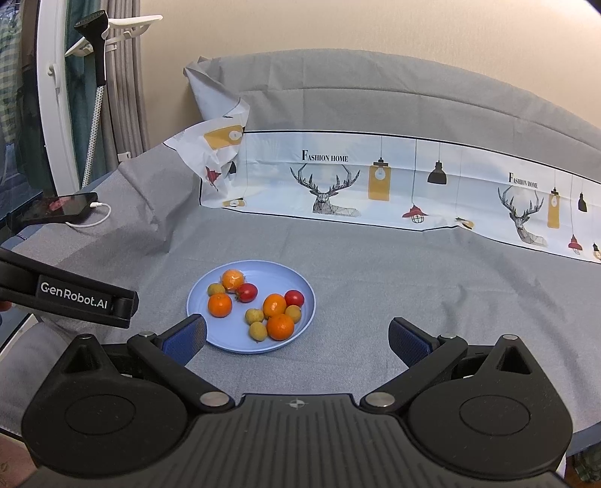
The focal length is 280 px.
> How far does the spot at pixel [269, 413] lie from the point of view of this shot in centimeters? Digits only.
5
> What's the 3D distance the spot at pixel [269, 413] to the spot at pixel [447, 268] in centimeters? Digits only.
56
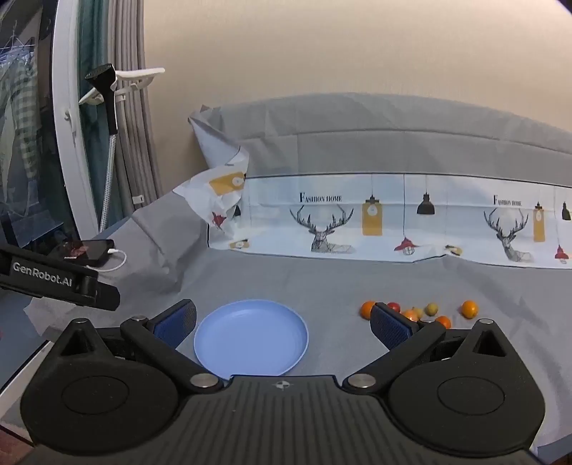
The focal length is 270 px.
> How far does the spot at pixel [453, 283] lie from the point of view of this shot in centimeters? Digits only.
53
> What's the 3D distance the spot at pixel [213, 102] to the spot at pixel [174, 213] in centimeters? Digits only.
57
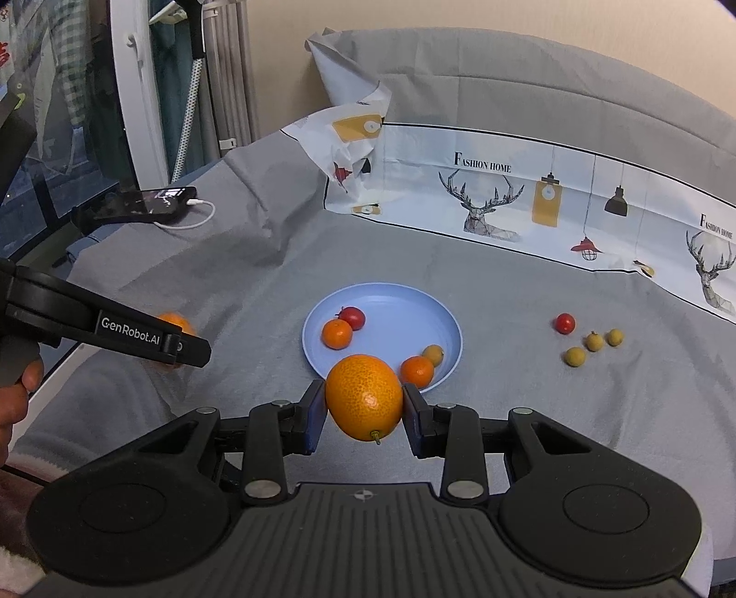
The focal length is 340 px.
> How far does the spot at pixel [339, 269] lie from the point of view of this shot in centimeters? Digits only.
56
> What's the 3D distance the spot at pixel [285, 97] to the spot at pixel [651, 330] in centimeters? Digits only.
116
